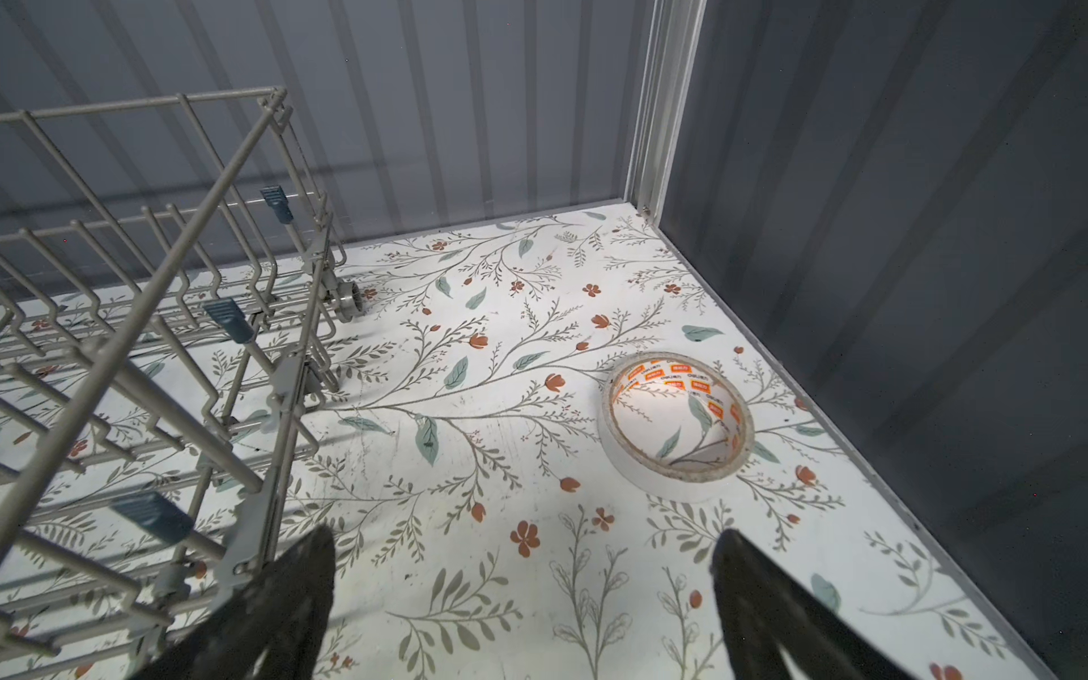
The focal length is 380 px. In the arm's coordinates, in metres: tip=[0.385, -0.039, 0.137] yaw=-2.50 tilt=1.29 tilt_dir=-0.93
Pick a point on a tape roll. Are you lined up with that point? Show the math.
Tape roll: at (674, 423)
Going straight down, the gripper lands at: (526, 656)
Gap right in the image ≈ 0.103 m
Gap up in the image ≈ 0.115 m
Image right, in the arm's axes = (cos(yaw), sin(yaw)) = (cos(-2.50), sin(-2.50)) = (-0.801, -0.598)
Image up, in the arm's axes = (-sin(yaw), cos(yaw)) = (0.598, -0.801)
Move = gap right × image right + gap up × image up = 0.103 × (-0.801, -0.598) + 0.115 × (0.598, -0.801) = (-0.014, -0.154) m
Target = tip + move = (0.385, -0.039) + (-0.014, -0.154) = (0.371, -0.193) m
Length of the move = √((-0.014)² + (-0.154)²) = 0.155 m
Lined up (within 0.02 m)? 0.155 ≥ 0.02, so no
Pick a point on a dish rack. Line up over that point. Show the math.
Dish rack: at (137, 327)
Going straight down, the gripper lands at: (526, 656)
Gap right in the image ≈ -0.104 m
Gap up in the image ≈ 0.044 m
Image right, in the arm's axes = (cos(yaw), sin(yaw)) = (cos(-2.50), sin(-2.50)) = (-0.801, -0.598)
Image up, in the arm's axes = (-sin(yaw), cos(yaw)) = (0.598, -0.801)
Move = gap right × image right + gap up × image up = -0.104 × (-0.801, -0.598) + 0.044 × (0.598, -0.801) = (0.110, 0.027) m
Target = tip + move = (0.385, -0.039) + (0.110, 0.027) = (0.495, -0.012) m
Length of the move = √(0.110² + 0.027²) = 0.113 m
Lined up already (within 0.02 m)? 0.113 ≥ 0.02, so no
